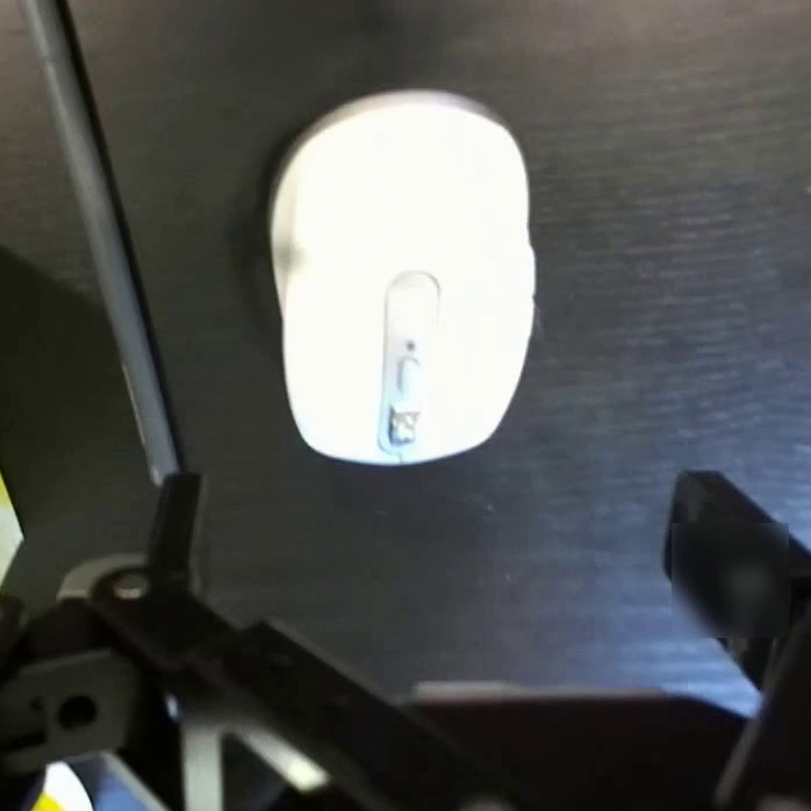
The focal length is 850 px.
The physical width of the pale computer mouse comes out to six centimetres.
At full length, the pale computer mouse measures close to nine centimetres.
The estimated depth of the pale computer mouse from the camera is nineteen centimetres.
